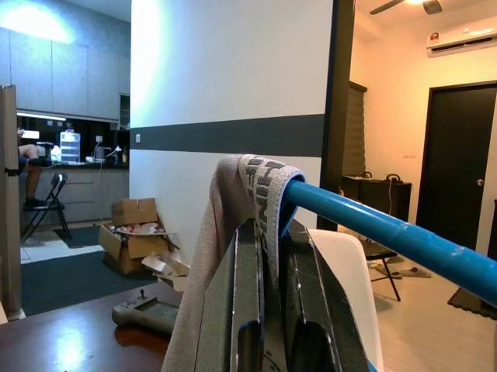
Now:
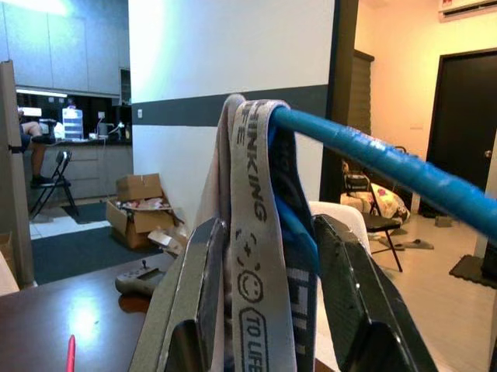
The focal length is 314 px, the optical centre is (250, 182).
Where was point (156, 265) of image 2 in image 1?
[155, 294]
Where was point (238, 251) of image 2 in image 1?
moved
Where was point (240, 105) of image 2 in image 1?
moved
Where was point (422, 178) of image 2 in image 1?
moved
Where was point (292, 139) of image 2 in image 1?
moved
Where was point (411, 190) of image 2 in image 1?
moved
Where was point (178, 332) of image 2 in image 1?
on the gripper
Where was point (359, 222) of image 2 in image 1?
[357, 251]
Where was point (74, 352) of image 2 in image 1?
out of view
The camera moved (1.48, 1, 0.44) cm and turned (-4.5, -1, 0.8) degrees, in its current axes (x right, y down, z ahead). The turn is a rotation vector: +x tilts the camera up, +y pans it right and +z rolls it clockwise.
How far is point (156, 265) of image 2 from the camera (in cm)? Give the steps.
Same point in image 1: (155, 294)
Lens distortion: small
Corrected for the turn = (155, 294) rotated by (4.5, 1, -0.8) degrees = (165, 268)
Parallax in x = 165 - 156 = 9 px, too small to triangulate
Depth ≈ 72.8 cm
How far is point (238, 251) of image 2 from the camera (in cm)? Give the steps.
Same point in image 1: it moved, so can't triangulate
Depth ≈ 11.8 cm
